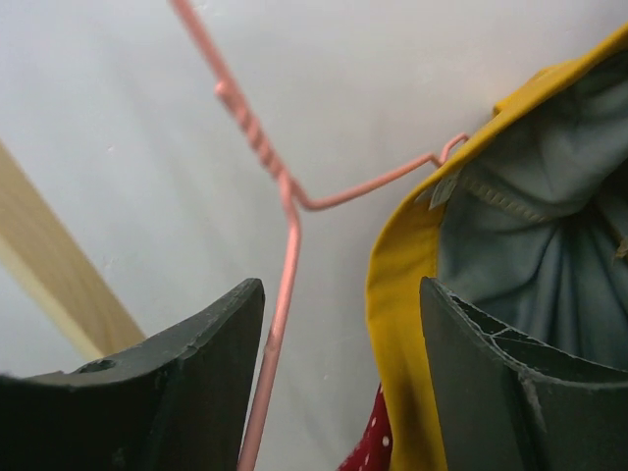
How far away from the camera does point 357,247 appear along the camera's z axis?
0.35 meters

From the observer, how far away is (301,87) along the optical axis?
0.29 meters

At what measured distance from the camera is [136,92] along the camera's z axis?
284mm

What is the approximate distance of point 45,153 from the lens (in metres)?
0.30

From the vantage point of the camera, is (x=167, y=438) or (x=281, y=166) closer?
(x=167, y=438)

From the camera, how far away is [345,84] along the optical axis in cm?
29.4

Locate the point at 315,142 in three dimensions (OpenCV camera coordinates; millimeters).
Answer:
(2, -67, 310)

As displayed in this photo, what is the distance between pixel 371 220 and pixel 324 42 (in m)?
0.14

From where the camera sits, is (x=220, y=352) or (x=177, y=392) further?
(x=220, y=352)

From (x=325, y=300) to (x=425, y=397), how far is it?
18.7cm

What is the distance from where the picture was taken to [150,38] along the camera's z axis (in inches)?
10.65

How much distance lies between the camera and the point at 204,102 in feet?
0.95

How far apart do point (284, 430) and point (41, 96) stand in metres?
0.37

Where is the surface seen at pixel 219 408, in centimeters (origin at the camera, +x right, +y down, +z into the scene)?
(-2.1, 4.0, 9.8)

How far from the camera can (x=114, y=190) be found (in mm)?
313

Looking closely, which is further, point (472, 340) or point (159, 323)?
point (159, 323)

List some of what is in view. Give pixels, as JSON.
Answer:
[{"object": "pink wire hanger", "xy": [291, 229]}]
